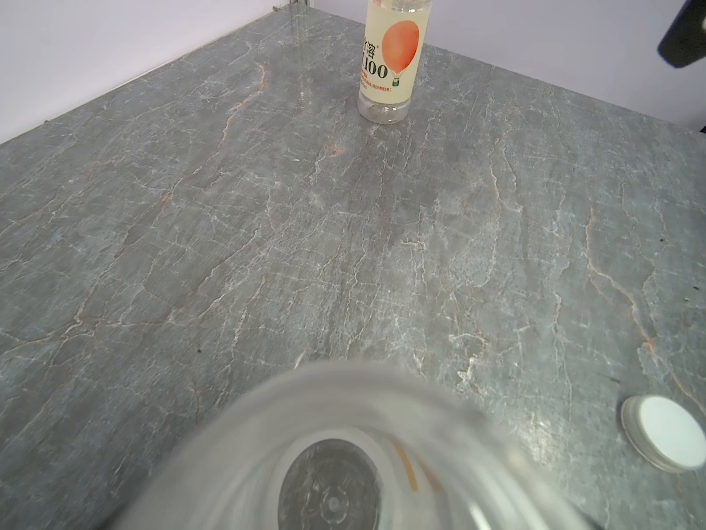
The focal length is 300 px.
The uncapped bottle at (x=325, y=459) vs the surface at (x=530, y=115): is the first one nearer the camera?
yes
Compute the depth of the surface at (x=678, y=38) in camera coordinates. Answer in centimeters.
13.5 cm
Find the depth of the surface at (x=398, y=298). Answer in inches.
9.4 in
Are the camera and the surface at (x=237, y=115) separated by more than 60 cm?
no
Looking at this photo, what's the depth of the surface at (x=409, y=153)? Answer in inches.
13.3 in
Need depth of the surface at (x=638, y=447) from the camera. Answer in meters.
0.195 m
